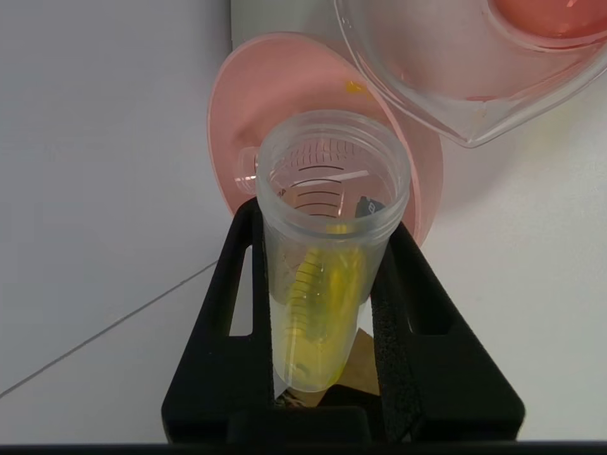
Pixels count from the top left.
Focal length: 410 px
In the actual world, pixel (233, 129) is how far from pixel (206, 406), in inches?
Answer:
about 8.7 inches
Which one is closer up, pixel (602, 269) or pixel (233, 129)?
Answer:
pixel (602, 269)
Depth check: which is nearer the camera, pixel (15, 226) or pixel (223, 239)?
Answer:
pixel (15, 226)
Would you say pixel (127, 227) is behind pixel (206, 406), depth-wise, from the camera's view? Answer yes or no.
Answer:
yes
